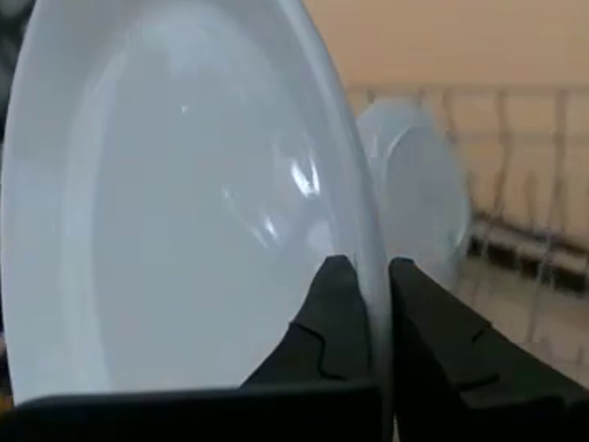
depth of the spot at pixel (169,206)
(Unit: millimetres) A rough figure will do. 181 mm.
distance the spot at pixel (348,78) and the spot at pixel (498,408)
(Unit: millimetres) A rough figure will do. 944 mm.
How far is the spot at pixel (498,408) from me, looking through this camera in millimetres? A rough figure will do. 53 mm.
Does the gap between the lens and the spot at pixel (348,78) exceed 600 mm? Yes.
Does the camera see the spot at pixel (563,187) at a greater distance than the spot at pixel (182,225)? Yes.
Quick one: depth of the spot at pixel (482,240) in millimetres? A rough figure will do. 644 mm.
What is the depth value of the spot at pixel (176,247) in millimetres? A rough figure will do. 179 mm.
